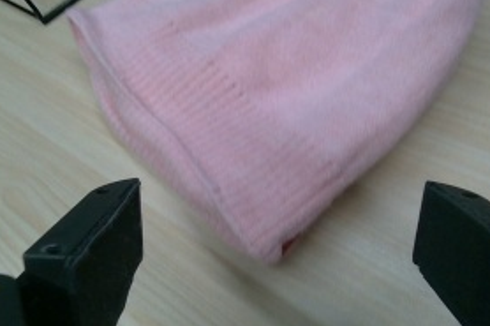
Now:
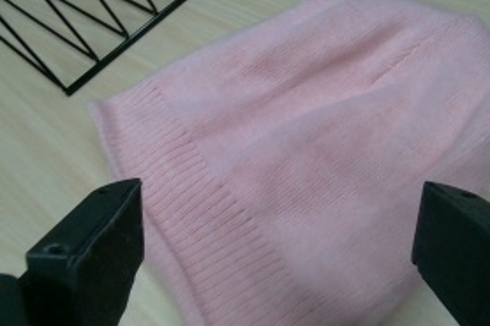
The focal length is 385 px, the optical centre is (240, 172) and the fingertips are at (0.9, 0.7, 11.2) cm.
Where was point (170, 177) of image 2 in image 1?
[158, 62]
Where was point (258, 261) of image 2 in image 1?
[253, 126]
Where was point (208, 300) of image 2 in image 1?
[206, 161]
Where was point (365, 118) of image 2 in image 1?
out of view
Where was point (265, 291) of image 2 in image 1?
[263, 146]
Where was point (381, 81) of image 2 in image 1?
out of view
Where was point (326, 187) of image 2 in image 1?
[317, 57]
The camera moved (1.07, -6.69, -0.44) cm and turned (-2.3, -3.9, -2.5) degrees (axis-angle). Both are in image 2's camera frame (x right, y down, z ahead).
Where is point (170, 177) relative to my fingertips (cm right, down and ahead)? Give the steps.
Same point in image 1: (158, 62)
Lens distortion: small
Corrected for the turn = (158, 62) rotated by (2.3, 3.9, 2.5) degrees = (189, 44)
Disparity in y = 44 - 177 = -133 px
Pixels from centre = 44 - 172 = -128 px
Depth = (focal length · move down - pixels from centre · move ahead) / disparity = (385 · (-6.69) - (-128) · (-0.44)) / (-133) = (-2575.65 - 56.32) / (-133) = -2631.97 / (-133) = 19.8 cm
Right of the camera = (x - centre x) · depth / focal length = (170 - 240) · 19.8 / 385 = -3.6 cm
Down from the camera = (y - centre y) · depth / focal length = (177 - 172) · 19.8 / 385 = 0.3 cm
From the fingertips = (right, down, depth) - fingertips = (-3.6, 0.3, 19.8) - (0.9, 0.7, 11.2) = (-4.5, -0.4, 8.6) cm
Is that point where the fingertips would close? no
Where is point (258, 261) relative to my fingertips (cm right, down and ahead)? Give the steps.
Same point in image 1: (253, 126)
Lens distortion: small
Corrected for the turn = (253, 126) rotated by (2.3, 3.9, 2.5) degrees = (282, 111)
Disparity in y = 111 - 261 = -150 px
Pixels from centre = 111 - 172 = -61 px
Depth = (focal length · move down - pixels from centre · move ahead) / disparity = (385 · (-6.69) - (-61) · (-0.44)) / (-150) = (-2575.65 - 26.84) / (-150) = -2602.49 / (-150) = 17.3 cm
Right of the camera = (x - centre x) · depth / focal length = (258 - 240) · 17.3 / 385 = 0.8 cm
Down from the camera = (y - centre y) · depth / focal length = (261 - 172) · 17.3 / 385 = 4.0 cm
From the fingertips = (right, down, depth) - fingertips = (0.8, 4.0, 17.3) - (0.9, 0.7, 11.2) = (-0.1, 3.3, 6.1) cm
Is that point where the fingertips would close? no
